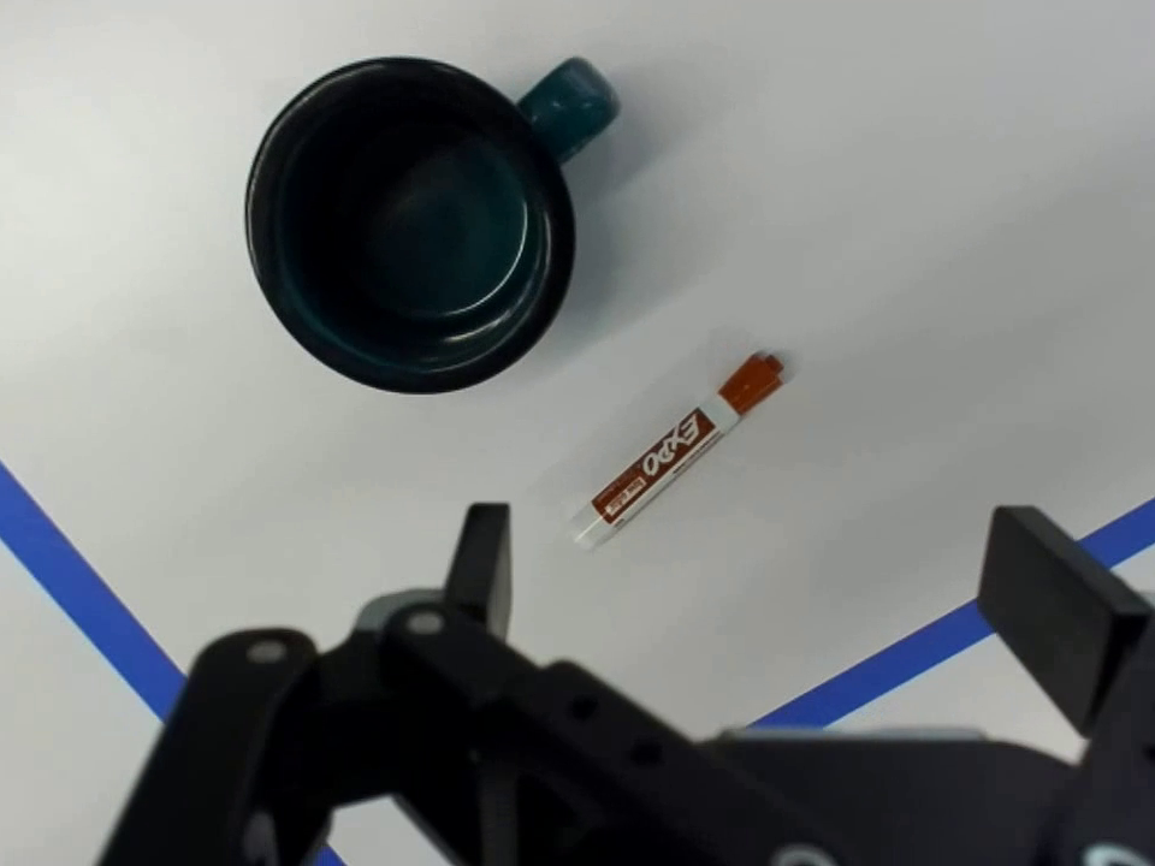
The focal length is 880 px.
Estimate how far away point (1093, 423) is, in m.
0.42
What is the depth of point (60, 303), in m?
0.37
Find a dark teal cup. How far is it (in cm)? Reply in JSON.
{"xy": [409, 206], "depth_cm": 35.7}
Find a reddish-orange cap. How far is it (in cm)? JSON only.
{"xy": [751, 383], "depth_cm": 39.9}
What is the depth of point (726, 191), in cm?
38.1
